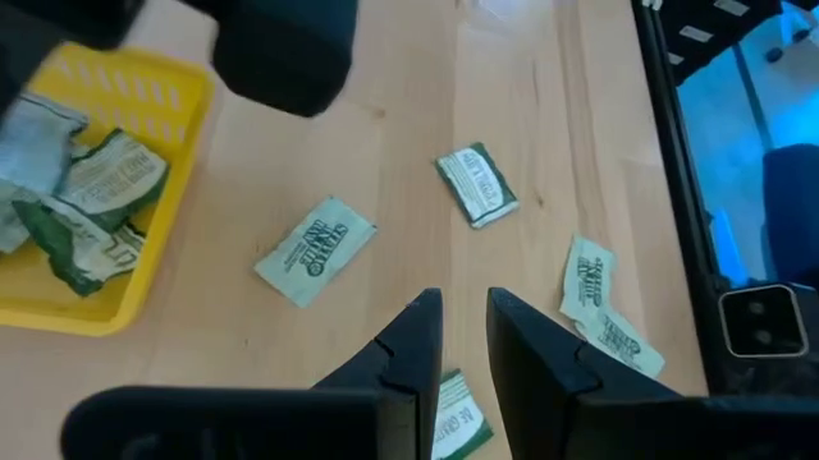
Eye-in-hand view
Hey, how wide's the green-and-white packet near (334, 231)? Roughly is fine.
Around 3cm across.
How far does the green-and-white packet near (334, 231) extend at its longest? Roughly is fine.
Roughly 6cm at its longest.
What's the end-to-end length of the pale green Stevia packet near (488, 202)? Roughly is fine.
Around 5cm long.
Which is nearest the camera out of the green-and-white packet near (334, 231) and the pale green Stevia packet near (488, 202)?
Pretty sure it's the green-and-white packet.
